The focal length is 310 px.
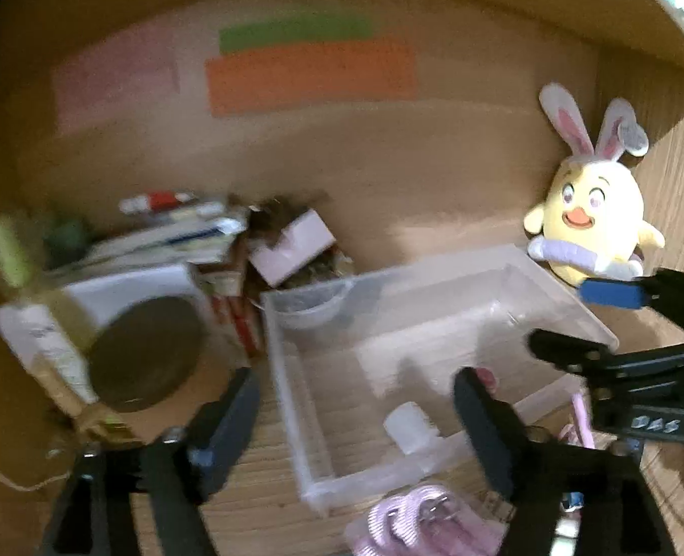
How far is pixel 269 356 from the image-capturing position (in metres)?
0.292

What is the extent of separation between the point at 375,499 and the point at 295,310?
16.3 cm

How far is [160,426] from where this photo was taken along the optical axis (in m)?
0.139

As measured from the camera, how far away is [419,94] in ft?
0.917

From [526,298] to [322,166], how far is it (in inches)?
9.95

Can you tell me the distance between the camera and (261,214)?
28.3 centimetres

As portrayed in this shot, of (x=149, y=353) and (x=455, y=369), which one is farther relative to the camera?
(x=455, y=369)

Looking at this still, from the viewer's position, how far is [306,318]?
0.877 ft

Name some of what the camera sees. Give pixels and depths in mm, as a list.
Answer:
- round dark disc (148, 354): 148 mm
- white tube (410, 427): 191 mm

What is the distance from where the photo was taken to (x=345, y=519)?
164 millimetres

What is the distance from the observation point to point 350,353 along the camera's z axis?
0.287m

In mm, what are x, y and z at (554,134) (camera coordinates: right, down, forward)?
(299, -209, 331)

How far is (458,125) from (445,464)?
337mm

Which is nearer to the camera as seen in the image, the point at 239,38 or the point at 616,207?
the point at 239,38

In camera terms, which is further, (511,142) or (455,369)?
(511,142)

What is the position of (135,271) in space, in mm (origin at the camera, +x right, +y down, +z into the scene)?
(-130, -6, 164)

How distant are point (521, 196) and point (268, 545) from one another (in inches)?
19.29

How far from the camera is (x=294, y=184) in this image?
30.7 cm
